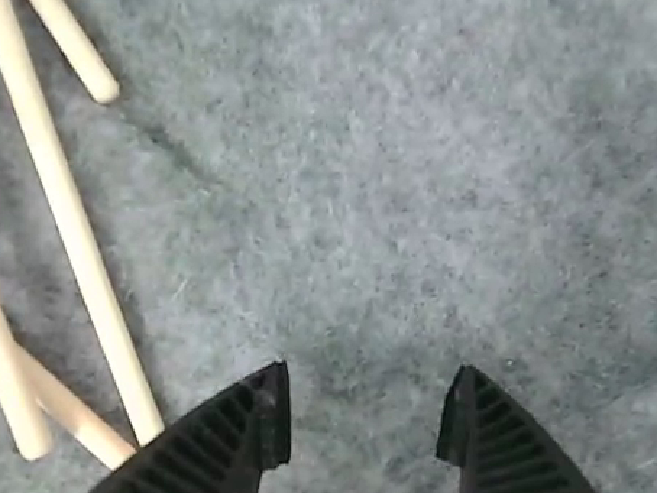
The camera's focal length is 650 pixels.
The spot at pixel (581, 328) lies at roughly 6.0 in from the camera.
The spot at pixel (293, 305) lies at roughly 5.6 in from the camera.
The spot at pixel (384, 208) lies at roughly 5.8 in from the camera.
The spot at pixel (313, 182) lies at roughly 5.7 in from the camera.
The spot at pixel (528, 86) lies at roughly 6.0 in from the camera.
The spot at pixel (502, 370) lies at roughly 5.8 in from the camera.
